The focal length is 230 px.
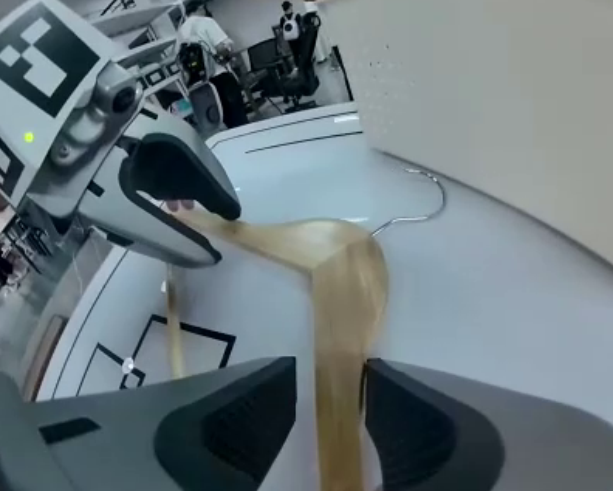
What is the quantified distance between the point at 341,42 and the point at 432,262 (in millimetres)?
178

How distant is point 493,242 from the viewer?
0.125 m

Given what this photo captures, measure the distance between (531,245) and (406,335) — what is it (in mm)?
101

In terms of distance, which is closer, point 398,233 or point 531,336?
point 531,336

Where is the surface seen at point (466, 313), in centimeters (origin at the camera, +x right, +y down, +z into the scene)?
(8.8, 3.8, 11.0)

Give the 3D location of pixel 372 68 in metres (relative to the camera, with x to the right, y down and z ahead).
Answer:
(0.047, -0.133, 0.148)

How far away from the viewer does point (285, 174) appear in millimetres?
267

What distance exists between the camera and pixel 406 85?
0.136 m

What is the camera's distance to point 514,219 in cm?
12.6

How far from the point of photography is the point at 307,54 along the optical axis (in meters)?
2.070

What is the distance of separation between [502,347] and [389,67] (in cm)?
18.9

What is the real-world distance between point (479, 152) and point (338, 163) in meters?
0.142

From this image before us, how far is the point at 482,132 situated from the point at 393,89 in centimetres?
7.2

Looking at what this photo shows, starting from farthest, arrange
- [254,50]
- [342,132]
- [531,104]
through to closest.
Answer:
[254,50], [342,132], [531,104]

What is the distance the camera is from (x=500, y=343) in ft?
0.306

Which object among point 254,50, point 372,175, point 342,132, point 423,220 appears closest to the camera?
point 423,220

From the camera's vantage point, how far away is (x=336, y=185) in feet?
0.718

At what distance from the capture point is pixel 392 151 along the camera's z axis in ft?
0.670

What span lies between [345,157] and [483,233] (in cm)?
16.1

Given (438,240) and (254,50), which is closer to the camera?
(438,240)

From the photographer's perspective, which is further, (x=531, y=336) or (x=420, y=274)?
(x=420, y=274)

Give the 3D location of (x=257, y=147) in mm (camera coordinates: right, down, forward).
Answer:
(-78, -151, 351)

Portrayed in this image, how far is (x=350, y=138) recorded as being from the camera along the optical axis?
265 mm
